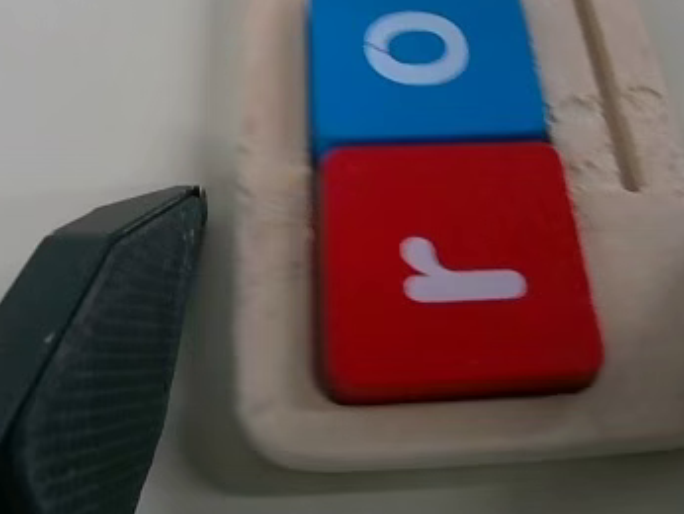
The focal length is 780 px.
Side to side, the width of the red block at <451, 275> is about 3 centimetres.
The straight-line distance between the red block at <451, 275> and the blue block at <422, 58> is 3 centimetres.
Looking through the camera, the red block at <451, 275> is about 9 centimetres away.
